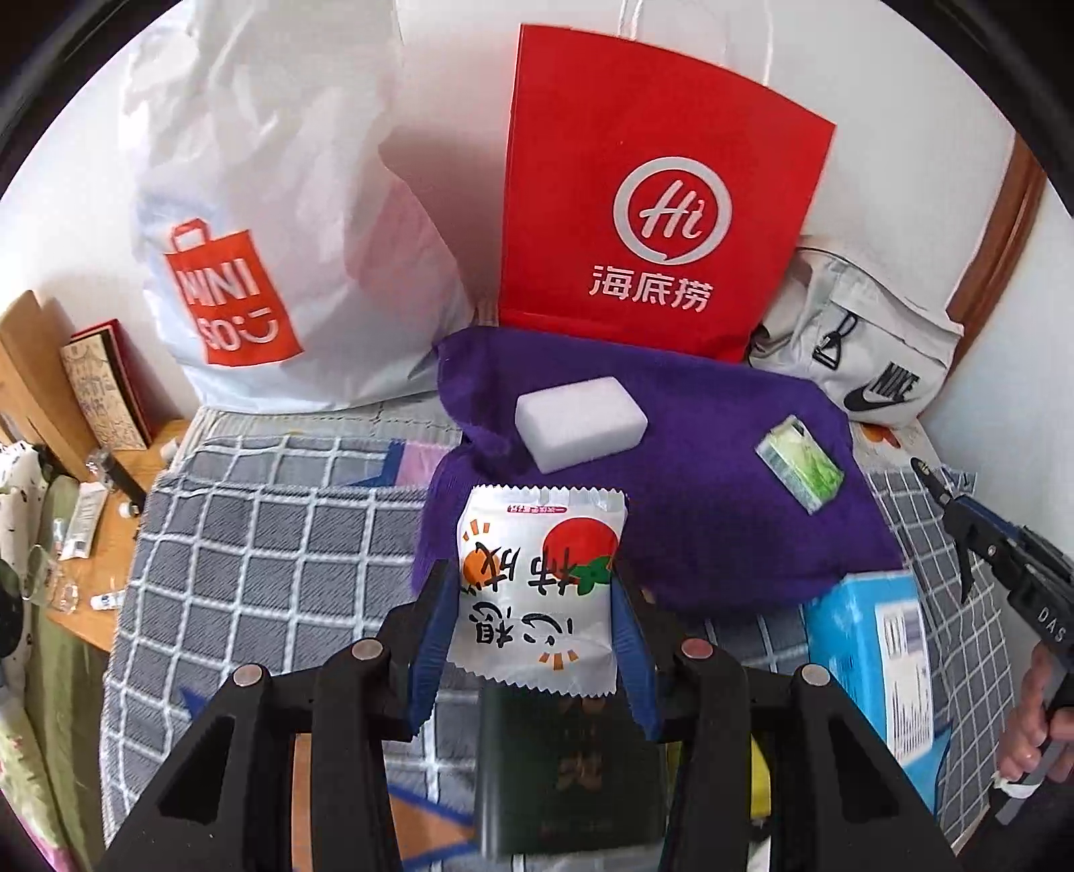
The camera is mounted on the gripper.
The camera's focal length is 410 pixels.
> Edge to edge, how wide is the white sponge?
55 mm
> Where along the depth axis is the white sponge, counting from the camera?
268 mm
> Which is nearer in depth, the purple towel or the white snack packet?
the white snack packet
